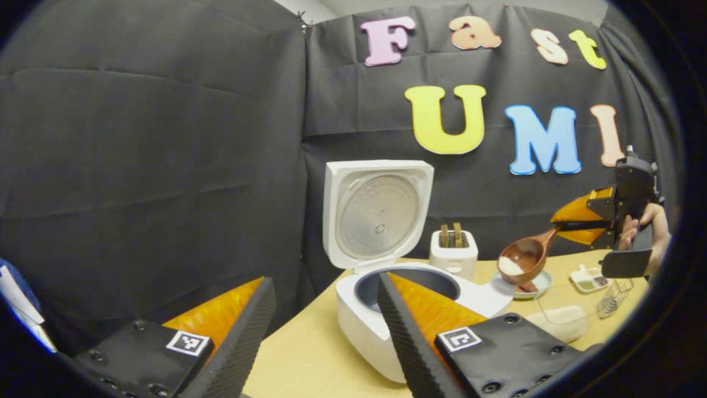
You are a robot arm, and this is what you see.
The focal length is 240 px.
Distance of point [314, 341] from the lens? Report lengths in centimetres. About 46.0 cm.
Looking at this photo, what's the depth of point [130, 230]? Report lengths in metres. About 0.468 m.
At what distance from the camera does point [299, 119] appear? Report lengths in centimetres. About 116.3 cm.
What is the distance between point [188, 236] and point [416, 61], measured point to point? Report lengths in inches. About 50.5 in.
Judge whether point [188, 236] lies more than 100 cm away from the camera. No.
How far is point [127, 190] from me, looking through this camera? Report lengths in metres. About 0.458 m.
